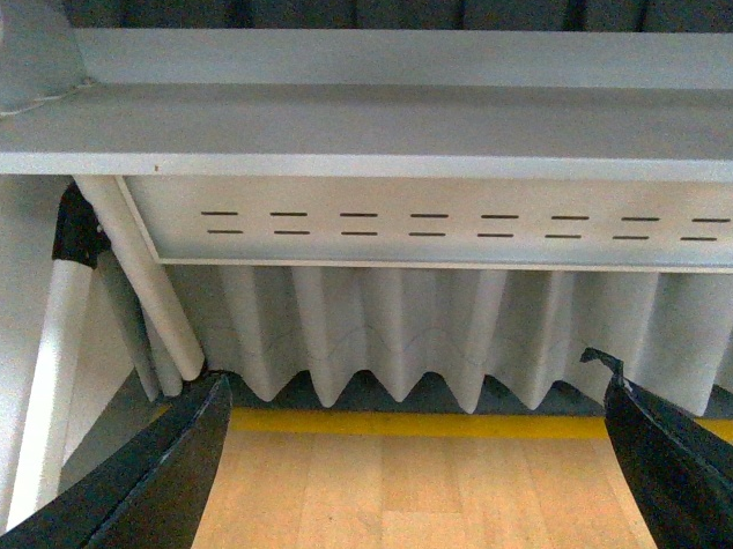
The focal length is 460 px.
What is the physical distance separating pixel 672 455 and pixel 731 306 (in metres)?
0.753

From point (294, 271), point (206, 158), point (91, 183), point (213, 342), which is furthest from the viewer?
point (213, 342)

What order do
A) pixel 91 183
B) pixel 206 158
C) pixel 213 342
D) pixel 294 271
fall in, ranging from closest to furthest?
pixel 206 158
pixel 91 183
pixel 294 271
pixel 213 342

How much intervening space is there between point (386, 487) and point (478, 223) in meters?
0.415

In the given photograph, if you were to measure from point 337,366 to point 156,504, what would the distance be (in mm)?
702

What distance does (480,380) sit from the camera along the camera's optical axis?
0.750 meters

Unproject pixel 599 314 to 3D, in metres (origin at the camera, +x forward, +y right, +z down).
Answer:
(0.680, 0.345, 0.060)

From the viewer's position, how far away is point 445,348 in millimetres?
750

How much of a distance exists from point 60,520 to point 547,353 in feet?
2.416

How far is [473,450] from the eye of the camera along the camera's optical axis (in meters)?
0.744

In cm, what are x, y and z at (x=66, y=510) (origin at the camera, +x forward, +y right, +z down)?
(6.3, -4.2, 3.3)

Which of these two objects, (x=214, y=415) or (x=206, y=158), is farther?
(x=206, y=158)

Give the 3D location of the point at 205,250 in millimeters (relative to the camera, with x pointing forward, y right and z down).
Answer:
(585, -205, -31)

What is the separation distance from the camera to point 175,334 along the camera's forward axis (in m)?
0.647

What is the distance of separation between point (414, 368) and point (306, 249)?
0.287 m

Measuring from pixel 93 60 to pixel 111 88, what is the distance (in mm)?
30

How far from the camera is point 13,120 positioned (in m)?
0.428

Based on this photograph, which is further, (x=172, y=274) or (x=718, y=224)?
(x=172, y=274)

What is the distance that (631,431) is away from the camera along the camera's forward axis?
3.42 inches

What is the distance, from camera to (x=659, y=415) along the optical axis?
82mm

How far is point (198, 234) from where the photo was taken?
1.842 ft

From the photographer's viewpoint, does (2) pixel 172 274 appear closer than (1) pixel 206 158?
No

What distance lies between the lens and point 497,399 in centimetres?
81.0
